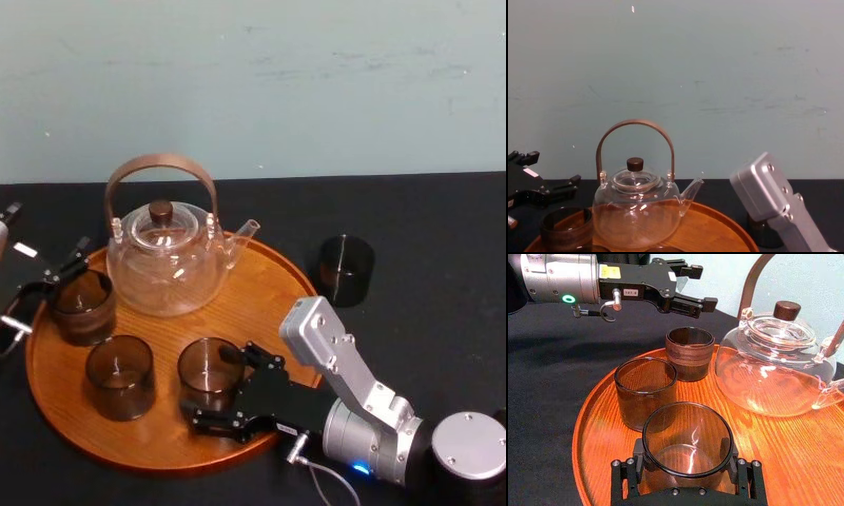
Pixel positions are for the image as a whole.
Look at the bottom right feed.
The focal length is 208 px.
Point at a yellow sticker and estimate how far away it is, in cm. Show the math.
Position in the image: (610, 271)
Edge pixels: (599, 271), (620, 272)
Apparent size = √((620 − 599)² + (272 − 271)²) = 21 px
Real size ≈ 2.5 cm
Distance = focal length × real size ÷ apparent size = 208 × 2.5 ÷ 21 = 24.8 cm
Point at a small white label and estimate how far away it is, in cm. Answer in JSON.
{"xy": [630, 292], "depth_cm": 26.7}
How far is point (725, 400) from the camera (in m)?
0.280
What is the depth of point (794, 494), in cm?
18.2
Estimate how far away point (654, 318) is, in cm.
52.3
